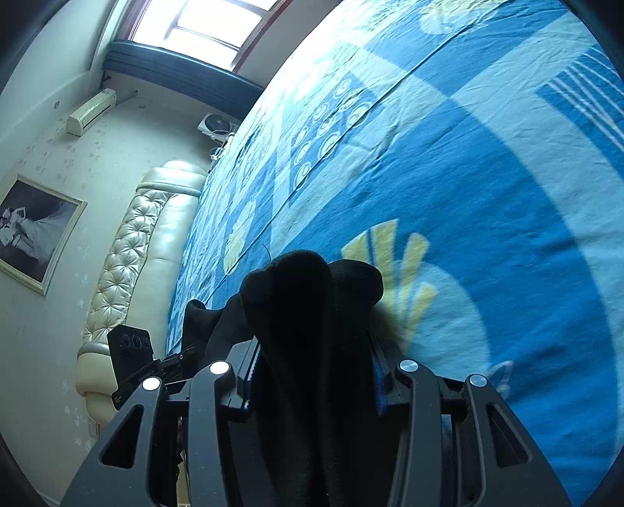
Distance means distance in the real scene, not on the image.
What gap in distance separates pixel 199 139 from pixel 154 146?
54.3cm

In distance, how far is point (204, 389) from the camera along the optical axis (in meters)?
0.064

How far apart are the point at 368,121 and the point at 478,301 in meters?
0.171

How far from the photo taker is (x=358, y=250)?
14.2 centimetres

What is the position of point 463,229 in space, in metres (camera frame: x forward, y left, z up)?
(0.091, -0.066, 0.014)

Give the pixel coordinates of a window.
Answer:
(203, 23)

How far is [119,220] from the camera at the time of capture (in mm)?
1367

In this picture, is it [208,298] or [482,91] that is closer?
[482,91]

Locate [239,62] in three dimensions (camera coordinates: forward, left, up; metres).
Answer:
(1.965, 0.865, 2.302)

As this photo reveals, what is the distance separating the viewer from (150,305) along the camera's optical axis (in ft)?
3.533

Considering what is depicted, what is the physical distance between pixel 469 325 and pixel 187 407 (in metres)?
0.107

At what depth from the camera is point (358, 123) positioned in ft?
0.628

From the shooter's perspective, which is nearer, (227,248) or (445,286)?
(445,286)

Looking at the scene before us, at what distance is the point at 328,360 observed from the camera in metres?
0.085

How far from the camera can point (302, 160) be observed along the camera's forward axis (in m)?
0.268

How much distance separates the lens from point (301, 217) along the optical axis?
8.77 inches

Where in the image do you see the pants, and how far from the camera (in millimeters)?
[307,312], 87 millimeters

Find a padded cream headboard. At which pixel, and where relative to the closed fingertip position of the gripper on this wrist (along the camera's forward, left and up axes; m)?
(132,249), offset (1.060, 1.142, 0.106)

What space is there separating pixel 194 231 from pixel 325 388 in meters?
1.396

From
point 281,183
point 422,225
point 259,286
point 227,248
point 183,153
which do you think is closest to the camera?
point 259,286
